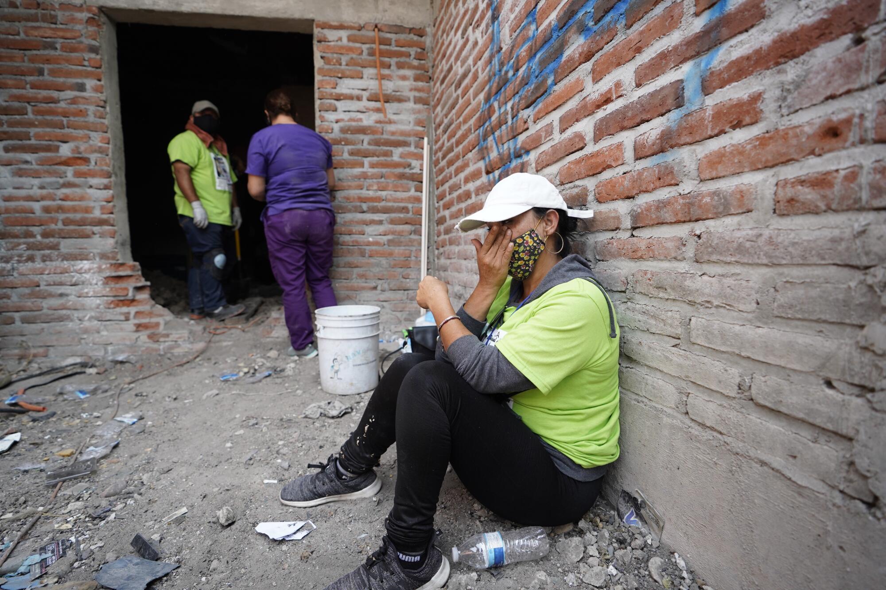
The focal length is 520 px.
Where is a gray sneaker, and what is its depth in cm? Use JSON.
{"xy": [328, 486], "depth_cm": 122.6}
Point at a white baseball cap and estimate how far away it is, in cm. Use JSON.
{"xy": [518, 200], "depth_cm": 106.6}
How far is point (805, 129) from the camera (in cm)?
71.6
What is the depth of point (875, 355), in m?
0.66
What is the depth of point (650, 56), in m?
0.96
